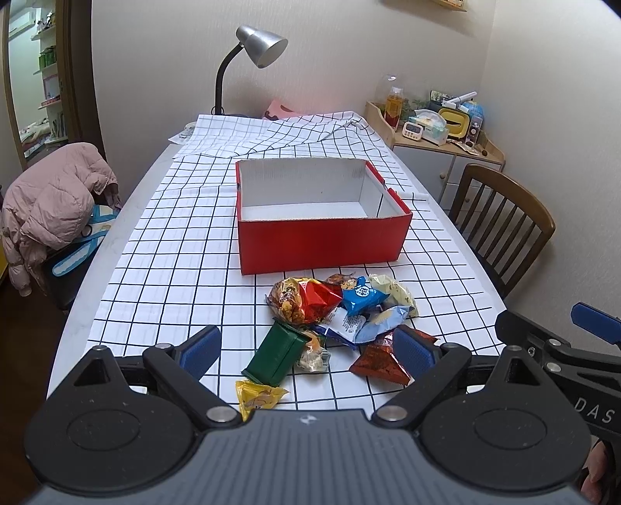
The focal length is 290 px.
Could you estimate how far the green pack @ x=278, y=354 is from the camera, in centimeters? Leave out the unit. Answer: 33.5
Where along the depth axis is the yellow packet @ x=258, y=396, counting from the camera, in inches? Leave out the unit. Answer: 11.4
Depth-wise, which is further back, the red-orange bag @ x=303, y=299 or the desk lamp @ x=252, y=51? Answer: desk lamp
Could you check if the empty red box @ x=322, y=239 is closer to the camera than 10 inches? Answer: No
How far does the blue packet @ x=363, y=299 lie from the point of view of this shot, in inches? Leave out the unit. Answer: 15.7
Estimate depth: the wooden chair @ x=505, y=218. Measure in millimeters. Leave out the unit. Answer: 979
